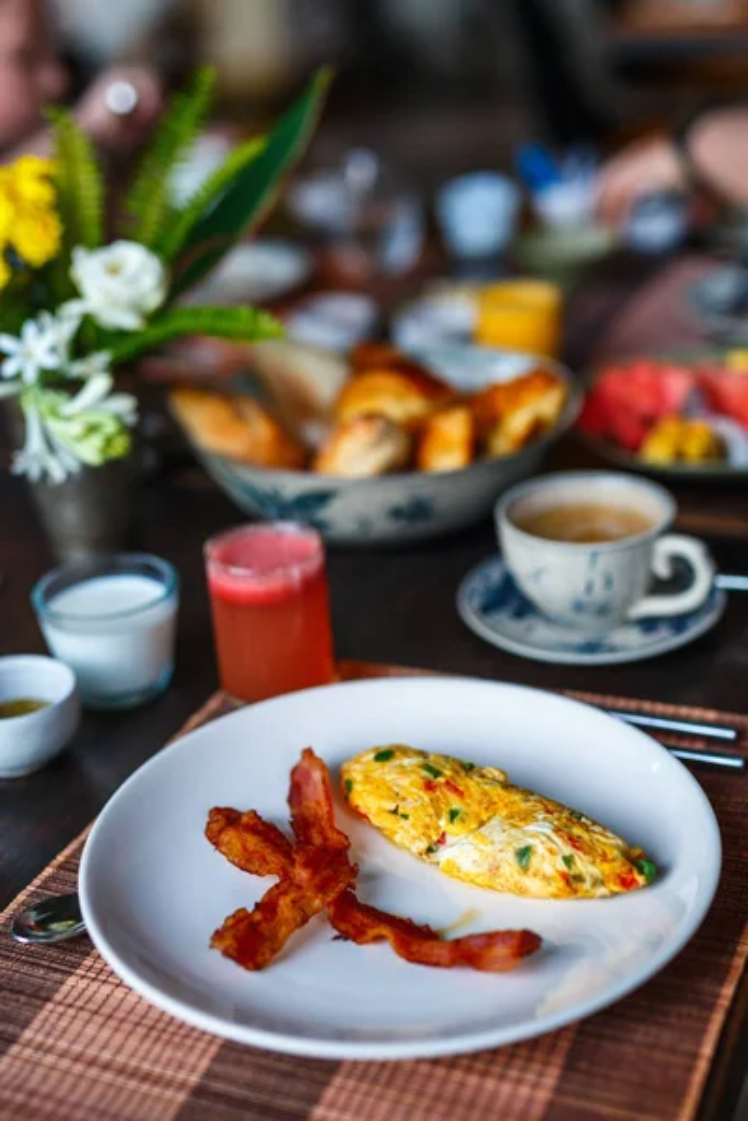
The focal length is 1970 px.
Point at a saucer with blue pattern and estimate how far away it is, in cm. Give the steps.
Pixel: (563, 641)
Endpoints: (457, 608), (705, 632)
Apparent size = √((705 − 457)² + (632 − 608)²) = 249 px
Real size ≈ 13.3 cm
Distance = focal length × real size ÷ apparent size = 1970 × 13.3 ÷ 249 = 105.2 cm
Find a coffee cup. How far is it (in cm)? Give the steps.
Pixel: (599, 548)
Endpoints: (496, 516), (711, 583)
Apparent size = √((711 − 496)² + (583 − 516)²) = 225 px
Real size ≈ 11.9 cm
Distance = focal length × real size ÷ apparent size = 1970 × 11.9 ÷ 225 = 104.2 cm
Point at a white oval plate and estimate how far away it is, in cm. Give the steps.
Pixel: (378, 987)
Endpoints: (81, 897), (715, 847)
Apparent size = √((715 − 81)² + (897 − 847)²) = 636 px
Real size ≈ 27.2 cm
Distance = focal length × real size ÷ apparent size = 1970 × 27.2 ÷ 636 = 84.3 cm
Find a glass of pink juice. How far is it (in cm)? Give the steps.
Pixel: (270, 610)
Endpoints: (262, 525), (275, 695)
Apparent size = √((275 − 262)² + (695 − 525)²) = 170 px
Real size ≈ 8.7 cm
Distance = focal length × real size ÷ apparent size = 1970 × 8.7 ÷ 170 = 100.8 cm
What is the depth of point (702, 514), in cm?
117.5
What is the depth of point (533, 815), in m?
0.86
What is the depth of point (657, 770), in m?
0.89
